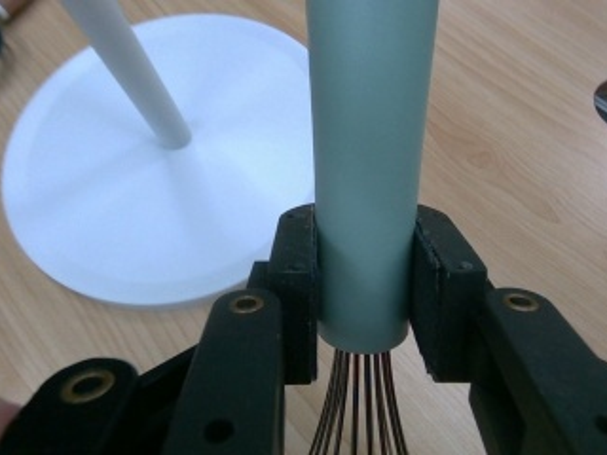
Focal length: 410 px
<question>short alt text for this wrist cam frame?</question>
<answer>Gripper holding a whisk over a table</answer>
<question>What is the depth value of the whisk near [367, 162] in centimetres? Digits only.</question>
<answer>8</answer>
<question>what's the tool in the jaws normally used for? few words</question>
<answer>Beating or mixing food</answer>
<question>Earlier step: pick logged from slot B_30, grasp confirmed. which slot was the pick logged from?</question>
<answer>The pick was logged from slot B_30.</answer>
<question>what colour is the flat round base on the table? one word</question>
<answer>White</answer>
